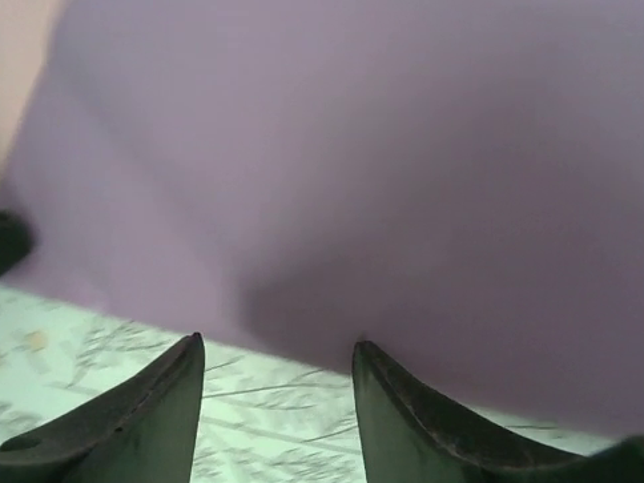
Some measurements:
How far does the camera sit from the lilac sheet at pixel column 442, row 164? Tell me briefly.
Approximately 148 millimetres.
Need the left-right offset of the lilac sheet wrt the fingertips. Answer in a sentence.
My estimate is 47 millimetres right.
